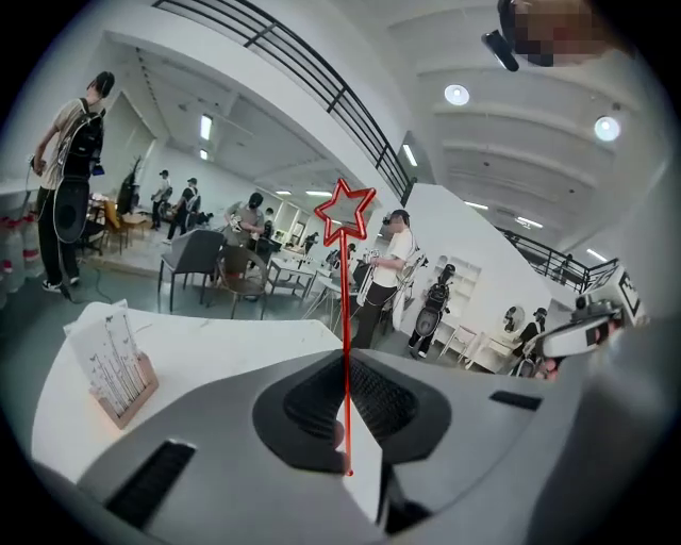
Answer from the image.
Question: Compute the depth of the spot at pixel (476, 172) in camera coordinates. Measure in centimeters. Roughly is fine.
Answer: 470

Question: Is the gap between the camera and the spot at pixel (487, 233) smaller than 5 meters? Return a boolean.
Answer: true

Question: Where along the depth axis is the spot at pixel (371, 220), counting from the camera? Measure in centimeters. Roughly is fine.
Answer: 361

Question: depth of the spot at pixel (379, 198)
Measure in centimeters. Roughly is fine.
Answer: 322

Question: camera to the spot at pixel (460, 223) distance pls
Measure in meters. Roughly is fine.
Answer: 3.15

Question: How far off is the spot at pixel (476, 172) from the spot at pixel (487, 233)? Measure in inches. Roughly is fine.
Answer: 165

